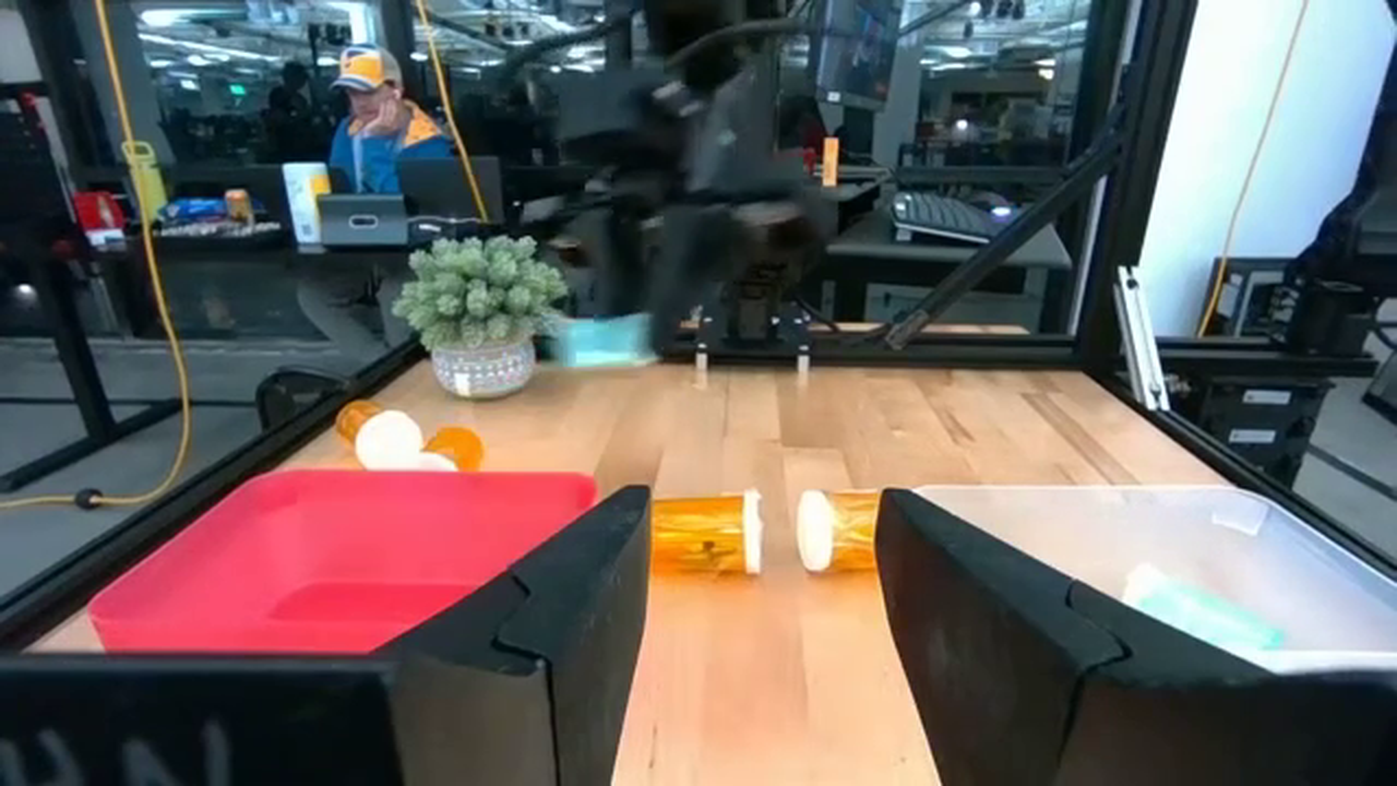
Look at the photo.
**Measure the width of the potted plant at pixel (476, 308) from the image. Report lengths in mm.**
111 millimetres

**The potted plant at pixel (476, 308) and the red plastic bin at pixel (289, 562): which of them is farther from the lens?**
The potted plant

